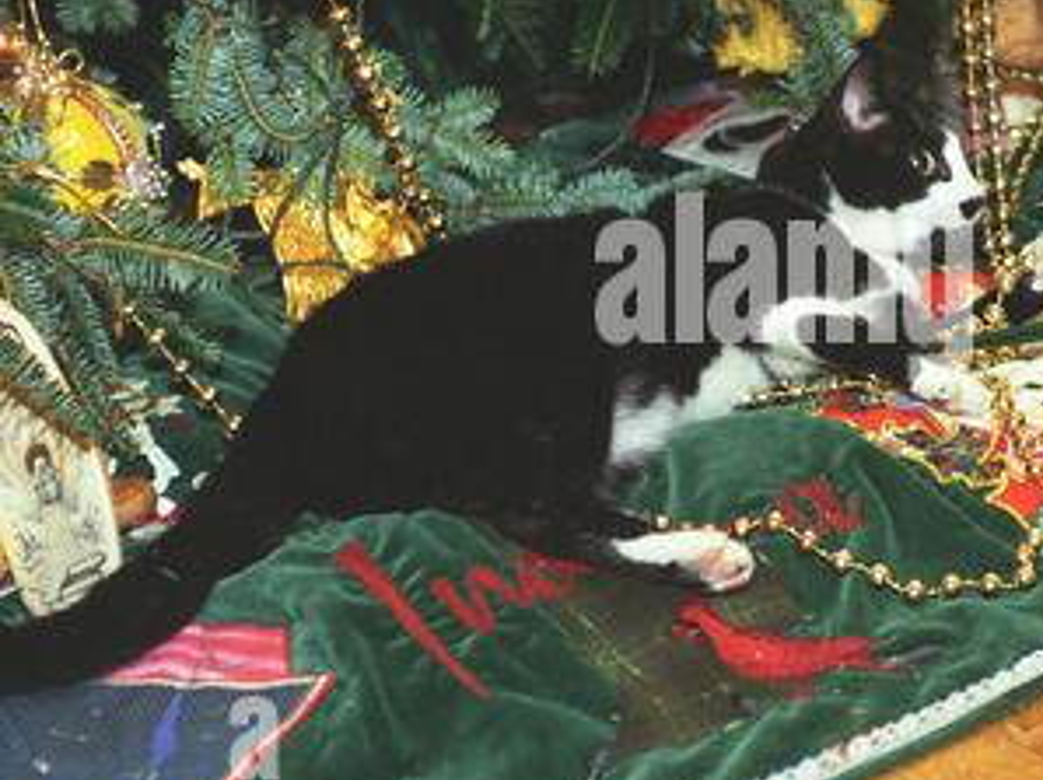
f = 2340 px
the yellow ornament at (309,232) z-depth: 41.6 inches
